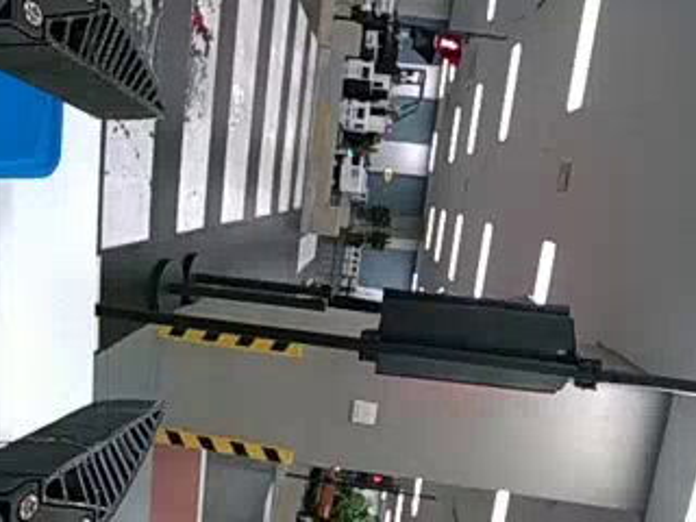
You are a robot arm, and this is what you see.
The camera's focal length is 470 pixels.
The z-distance from the camera to point x=270, y=251 is 479 centimeters.
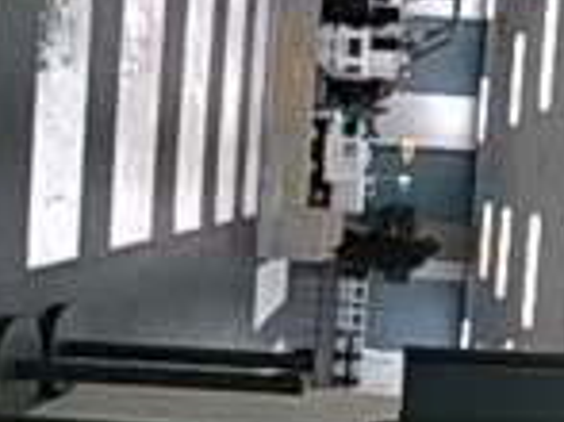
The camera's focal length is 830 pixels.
The z-distance from the camera to point x=55, y=151 is 273 centimeters.
